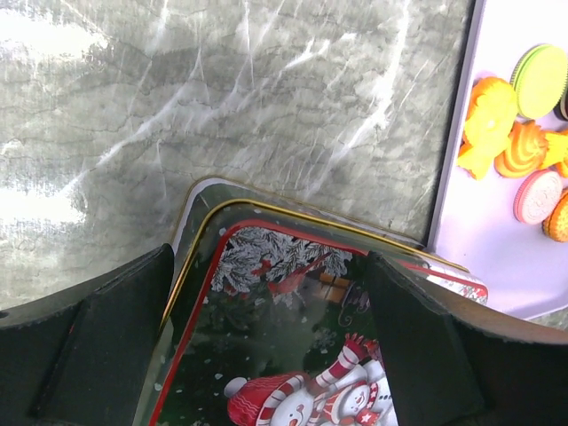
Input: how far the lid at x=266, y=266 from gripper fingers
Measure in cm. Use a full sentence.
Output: The lid at x=266, y=266 lies roughly 1.6 cm from the fingertips.
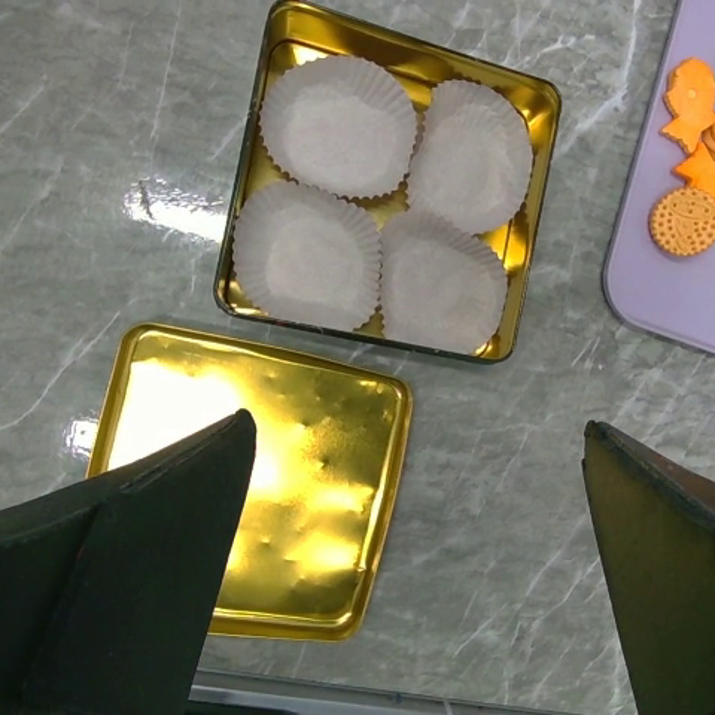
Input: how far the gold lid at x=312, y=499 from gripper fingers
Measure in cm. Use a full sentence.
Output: The gold lid at x=312, y=499 lies roughly 24.4 cm from the fingertips.
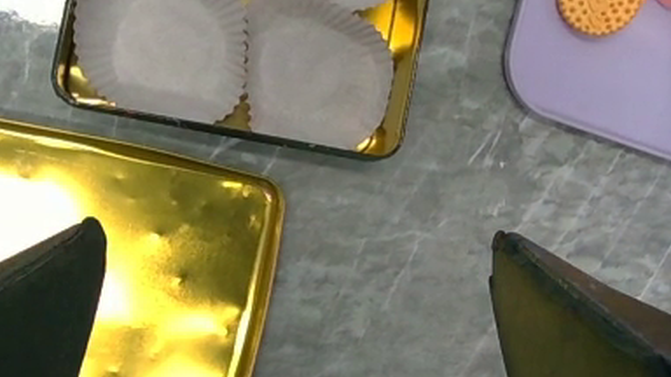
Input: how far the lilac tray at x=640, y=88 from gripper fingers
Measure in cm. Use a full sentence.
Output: The lilac tray at x=640, y=88 lies roughly 37.0 cm from the fingertips.
